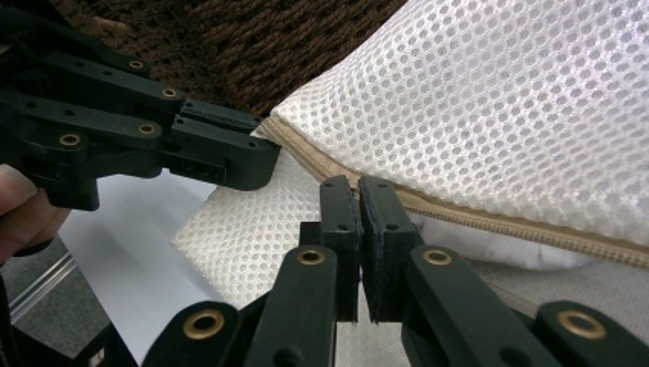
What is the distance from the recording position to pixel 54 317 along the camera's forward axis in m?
1.065

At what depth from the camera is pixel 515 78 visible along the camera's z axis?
11.2 cm

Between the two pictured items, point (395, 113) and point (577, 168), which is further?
point (395, 113)

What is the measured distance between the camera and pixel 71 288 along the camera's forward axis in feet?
3.660

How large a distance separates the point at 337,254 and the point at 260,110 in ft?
0.475

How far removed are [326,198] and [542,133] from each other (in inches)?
3.00

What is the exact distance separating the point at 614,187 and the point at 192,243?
0.512 ft

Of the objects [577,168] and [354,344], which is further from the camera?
[354,344]

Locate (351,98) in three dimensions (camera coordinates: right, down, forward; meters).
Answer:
(0.011, -0.033, 0.128)

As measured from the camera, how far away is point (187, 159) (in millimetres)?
124

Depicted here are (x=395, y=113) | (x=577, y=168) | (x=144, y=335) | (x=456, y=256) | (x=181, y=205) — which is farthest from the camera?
(x=181, y=205)

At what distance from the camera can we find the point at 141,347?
5.97 inches

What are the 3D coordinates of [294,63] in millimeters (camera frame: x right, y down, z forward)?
(-18, -74, 204)

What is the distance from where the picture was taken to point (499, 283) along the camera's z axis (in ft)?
0.343

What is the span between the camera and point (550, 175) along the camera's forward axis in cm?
10.4

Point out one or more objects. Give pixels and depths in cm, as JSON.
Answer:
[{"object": "zipper", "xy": [492, 219], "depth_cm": 9.4}]

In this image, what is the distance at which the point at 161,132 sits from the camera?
118mm

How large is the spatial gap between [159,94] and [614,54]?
0.525ft
